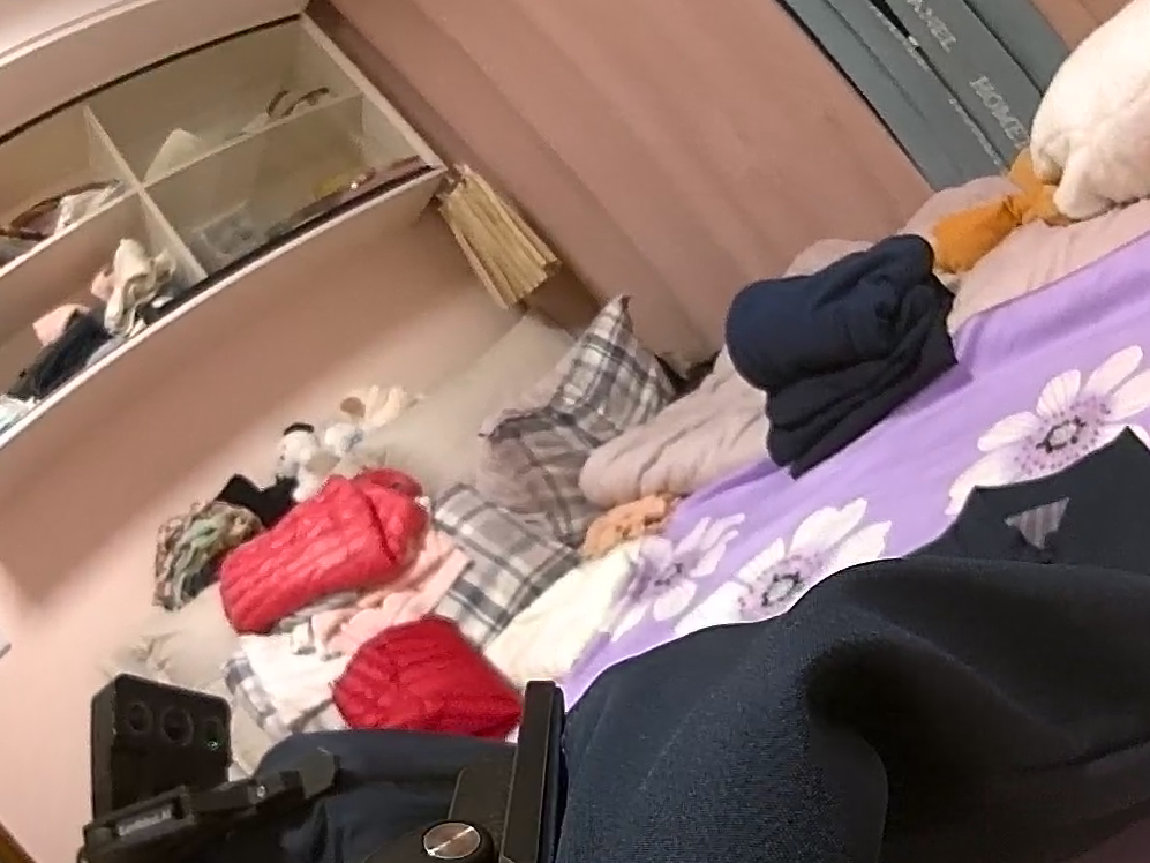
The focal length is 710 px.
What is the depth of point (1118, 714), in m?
0.087
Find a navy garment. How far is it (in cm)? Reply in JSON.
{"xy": [847, 342], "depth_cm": 83.2}
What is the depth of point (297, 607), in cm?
120.1
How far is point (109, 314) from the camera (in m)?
1.407
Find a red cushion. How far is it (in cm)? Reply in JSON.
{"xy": [416, 675], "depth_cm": 92.5}
